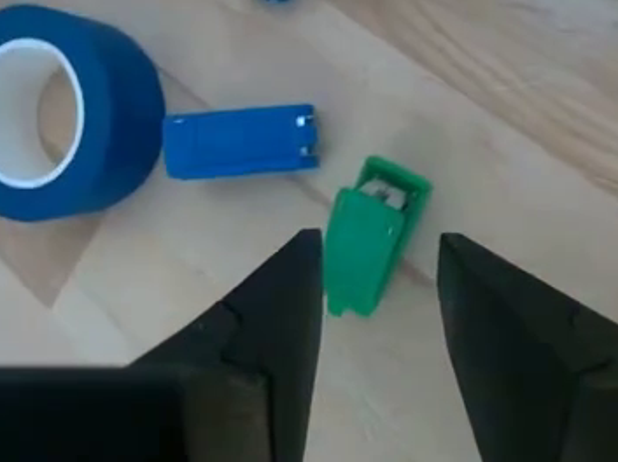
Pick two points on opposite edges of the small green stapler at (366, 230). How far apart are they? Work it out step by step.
True size ≈ 3.9 cm
Endpoints: (330, 311), (397, 165)
Apparent size = sqrt((397 - 330)^2 + (311 - 165)^2) = 161 px
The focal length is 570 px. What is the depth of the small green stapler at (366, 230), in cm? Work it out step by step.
Depth = focal length * true size / apparent size = 570 * 3.9 / 161 = 13.8 cm
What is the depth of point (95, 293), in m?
0.185
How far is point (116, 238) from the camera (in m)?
0.182
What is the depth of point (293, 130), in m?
0.146
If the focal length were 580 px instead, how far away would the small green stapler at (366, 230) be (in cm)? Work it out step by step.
Depth = focal length * true size / apparent size = 580 * 3.9 / 161 = 14.0 cm
